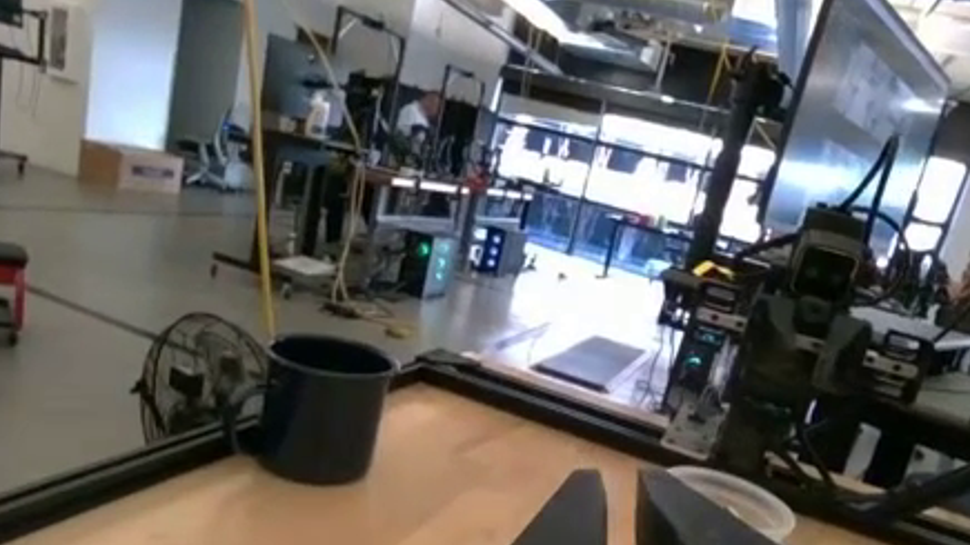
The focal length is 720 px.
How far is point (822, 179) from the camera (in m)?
1.175
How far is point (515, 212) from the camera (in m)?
5.553
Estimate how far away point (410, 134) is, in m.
5.177
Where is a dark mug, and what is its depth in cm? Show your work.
Location: (323, 392)
Endpoints: (244, 389), (377, 426)
Apparent size = √((377 − 244)² + (426 − 389)²) = 138 px
Actual size ≈ 10.8 cm
Depth = focal length × actual size ÷ apparent size = 720 × 10.8 ÷ 138 = 56.3 cm
